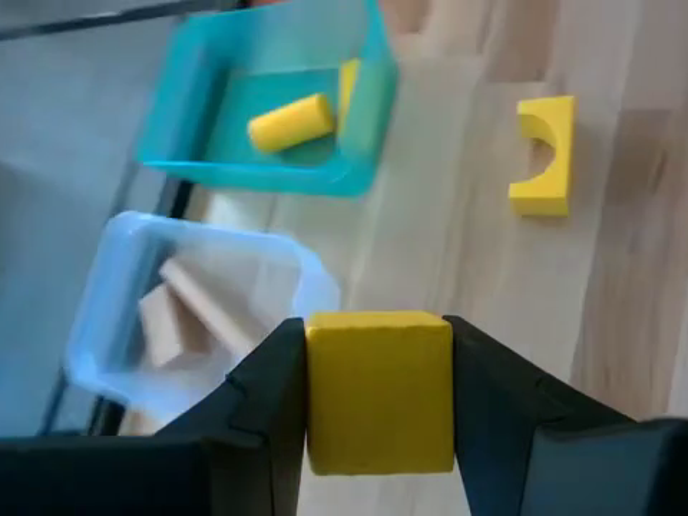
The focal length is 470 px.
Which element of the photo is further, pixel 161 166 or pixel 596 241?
pixel 161 166

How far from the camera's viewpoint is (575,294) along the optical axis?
257 mm

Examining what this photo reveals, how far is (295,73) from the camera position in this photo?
0.390m

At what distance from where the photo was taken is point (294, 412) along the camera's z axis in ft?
0.268

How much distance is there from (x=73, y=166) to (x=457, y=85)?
2129mm

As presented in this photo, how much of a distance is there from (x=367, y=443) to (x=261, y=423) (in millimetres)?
35

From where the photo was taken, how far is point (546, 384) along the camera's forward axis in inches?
2.88

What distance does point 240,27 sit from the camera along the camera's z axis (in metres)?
0.361

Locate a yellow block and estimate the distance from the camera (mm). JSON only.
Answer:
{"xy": [379, 390], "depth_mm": 90}

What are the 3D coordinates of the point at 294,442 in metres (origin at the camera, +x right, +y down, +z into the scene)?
(-0.009, 0.033, 0.083)

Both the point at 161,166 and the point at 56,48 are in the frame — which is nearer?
the point at 161,166

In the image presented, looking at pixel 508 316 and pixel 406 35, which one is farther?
pixel 406 35

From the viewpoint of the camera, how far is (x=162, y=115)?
0.372m

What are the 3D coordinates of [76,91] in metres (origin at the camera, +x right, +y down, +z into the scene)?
(-1.268, -0.792, 2.153)

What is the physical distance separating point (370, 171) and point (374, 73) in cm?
6.3

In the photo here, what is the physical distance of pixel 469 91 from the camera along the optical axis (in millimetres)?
318

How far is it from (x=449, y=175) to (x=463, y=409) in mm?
242

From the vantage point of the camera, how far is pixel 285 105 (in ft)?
1.271
